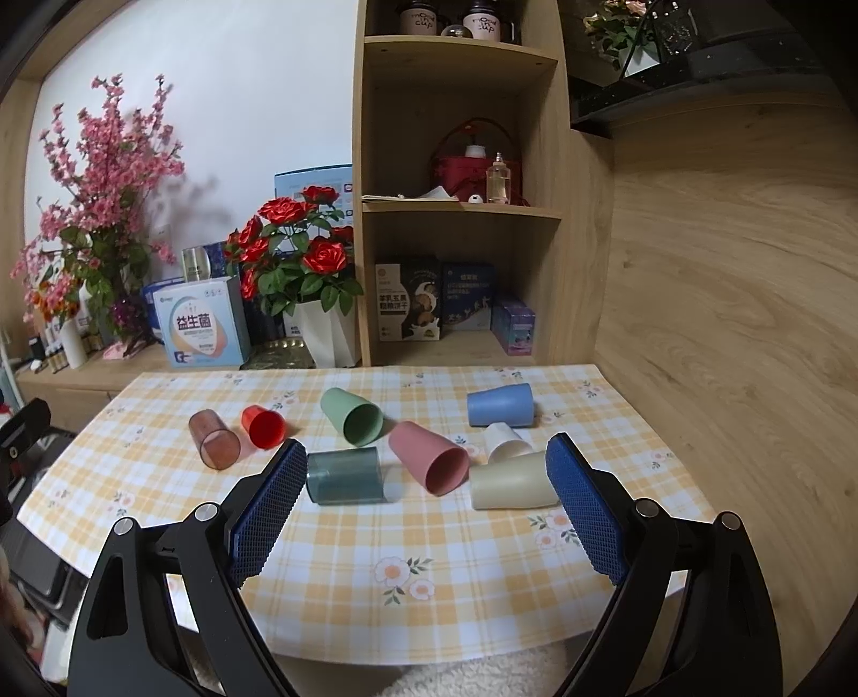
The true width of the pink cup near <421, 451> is 6.2 cm.
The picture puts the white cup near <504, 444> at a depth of 41.7 cm.
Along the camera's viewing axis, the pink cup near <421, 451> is 39.9 cm out.
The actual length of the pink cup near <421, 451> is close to 11.9 cm.
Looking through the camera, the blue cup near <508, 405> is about 51.2 cm away.
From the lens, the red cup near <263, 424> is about 47.7 cm away.
